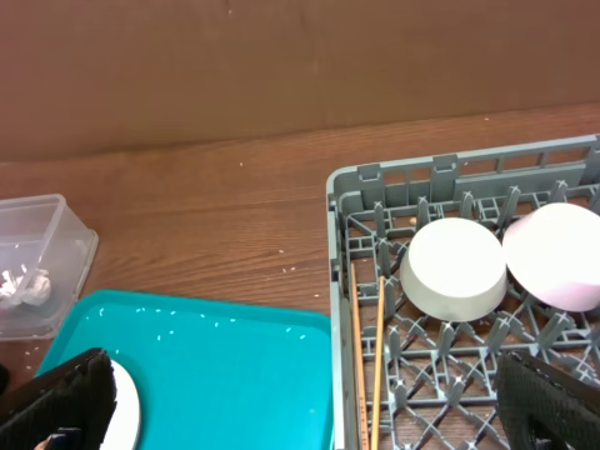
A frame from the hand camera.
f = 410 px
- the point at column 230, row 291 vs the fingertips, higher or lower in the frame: higher
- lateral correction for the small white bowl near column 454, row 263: right
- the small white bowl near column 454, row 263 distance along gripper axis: 301 millimeters
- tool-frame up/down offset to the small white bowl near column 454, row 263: down: 144 millimeters
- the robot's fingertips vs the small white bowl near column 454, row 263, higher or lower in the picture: lower
